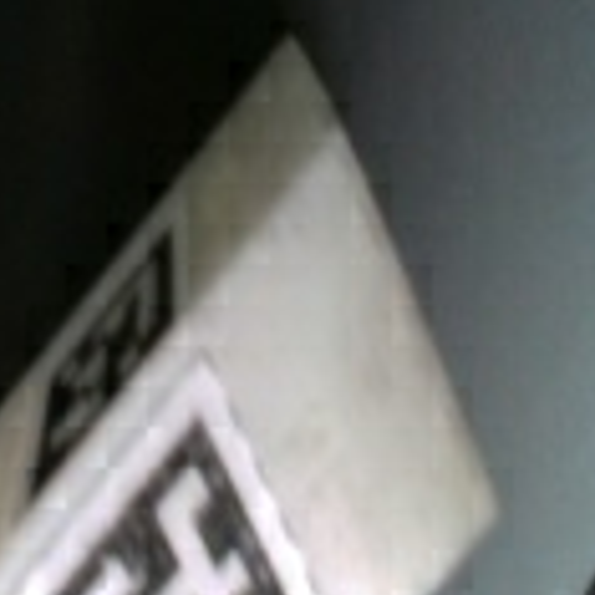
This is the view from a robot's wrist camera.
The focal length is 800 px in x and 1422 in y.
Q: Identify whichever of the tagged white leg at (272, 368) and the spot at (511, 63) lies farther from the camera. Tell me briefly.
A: My answer is the spot at (511, 63).
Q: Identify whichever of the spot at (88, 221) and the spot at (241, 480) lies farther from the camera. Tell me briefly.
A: My answer is the spot at (88, 221).
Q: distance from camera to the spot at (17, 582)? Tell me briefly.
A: It's about 8.4 centimeters away.
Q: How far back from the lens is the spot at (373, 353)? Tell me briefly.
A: Maybe 8.4 centimeters.
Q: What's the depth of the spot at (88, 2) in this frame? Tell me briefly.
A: Somewhere near 10.1 centimeters.
